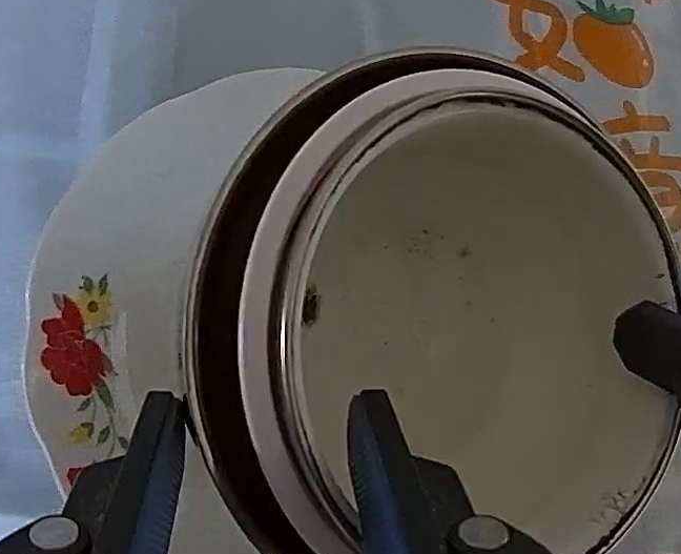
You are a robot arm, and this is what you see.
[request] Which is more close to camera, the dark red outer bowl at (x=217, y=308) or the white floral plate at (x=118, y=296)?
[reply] the dark red outer bowl
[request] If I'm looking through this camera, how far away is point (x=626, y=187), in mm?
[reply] 146 mm
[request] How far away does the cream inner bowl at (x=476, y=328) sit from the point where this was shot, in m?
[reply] 0.174 m
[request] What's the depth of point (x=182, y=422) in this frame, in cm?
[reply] 11.4 cm
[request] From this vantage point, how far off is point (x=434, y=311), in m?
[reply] 0.171 m
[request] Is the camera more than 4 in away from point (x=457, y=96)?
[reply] yep
